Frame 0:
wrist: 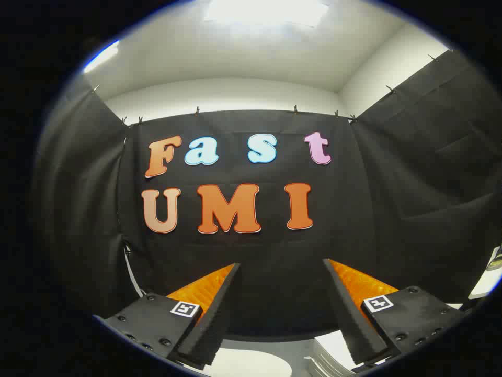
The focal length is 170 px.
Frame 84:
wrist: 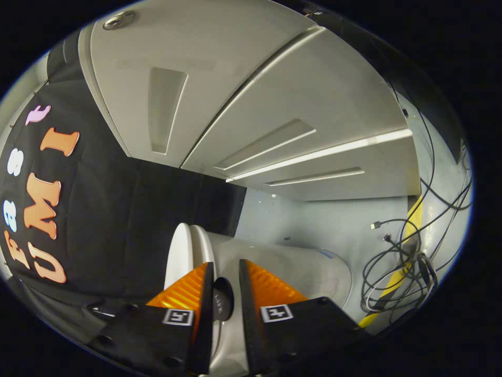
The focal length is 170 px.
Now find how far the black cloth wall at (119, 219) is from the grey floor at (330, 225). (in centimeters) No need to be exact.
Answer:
It comes to 116 cm.
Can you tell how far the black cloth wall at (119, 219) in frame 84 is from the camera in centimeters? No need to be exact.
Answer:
Approximately 80 cm.
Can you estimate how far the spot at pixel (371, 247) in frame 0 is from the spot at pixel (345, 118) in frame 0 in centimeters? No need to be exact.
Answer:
Around 127 cm, point to point.
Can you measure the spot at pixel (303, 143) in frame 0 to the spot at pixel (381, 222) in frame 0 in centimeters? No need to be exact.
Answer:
88 cm
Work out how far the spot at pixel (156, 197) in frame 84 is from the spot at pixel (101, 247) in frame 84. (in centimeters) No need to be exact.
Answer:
Estimated: 58 cm.
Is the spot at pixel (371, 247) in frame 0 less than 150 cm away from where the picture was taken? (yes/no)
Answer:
yes
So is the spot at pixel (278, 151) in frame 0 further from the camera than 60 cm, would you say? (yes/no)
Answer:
yes
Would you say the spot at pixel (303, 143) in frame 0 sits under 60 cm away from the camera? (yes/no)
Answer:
no
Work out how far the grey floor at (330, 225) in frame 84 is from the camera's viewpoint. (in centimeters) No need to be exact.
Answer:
Somewhere near 62 cm.
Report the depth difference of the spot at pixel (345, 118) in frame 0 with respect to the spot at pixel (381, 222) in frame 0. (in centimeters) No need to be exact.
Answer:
About 32 cm further away.
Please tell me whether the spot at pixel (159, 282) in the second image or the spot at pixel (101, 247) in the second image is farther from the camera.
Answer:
The spot at pixel (159, 282) in the second image, by depth.
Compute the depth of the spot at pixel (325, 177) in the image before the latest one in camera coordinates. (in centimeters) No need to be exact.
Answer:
It's about 108 cm away.
